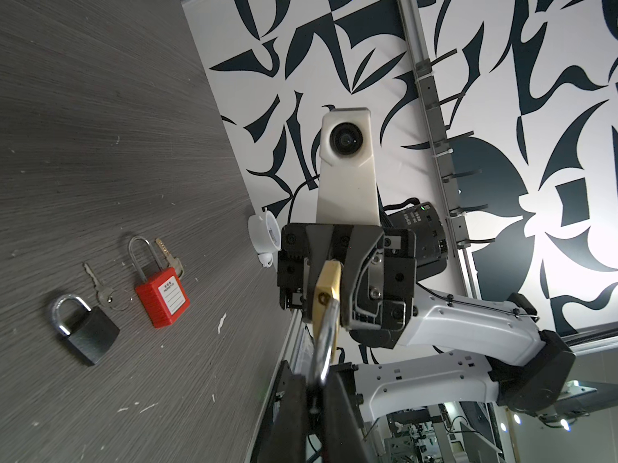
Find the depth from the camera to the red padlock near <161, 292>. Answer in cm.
about 27.3 cm
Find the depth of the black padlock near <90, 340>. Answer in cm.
about 20.5 cm
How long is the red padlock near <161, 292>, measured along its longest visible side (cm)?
about 9.2 cm
